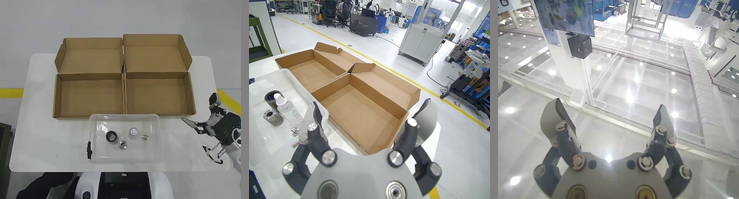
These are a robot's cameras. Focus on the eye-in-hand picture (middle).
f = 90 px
camera range to the spot at pixel <273, 63>:
50 cm
measured depth of the small white bottle located at <287, 110>:
25 cm
the spot at pixel <314, 120>-to-grey metal cylinder located at <272, 117> depth gap:
18 cm
distance camera to the spot at pixel <425, 81>:
188 cm
distance between the spot at pixel <362, 39> and the small white bottle located at <287, 110>:
338 cm
farther from viewpoint the spot at pixel <306, 5> vs the spot at pixel <362, 39>:
the spot at pixel <306, 5>
depth of the spot at pixel <377, 13>:
341 cm
the spot at pixel <360, 8> distance from lens:
326 cm
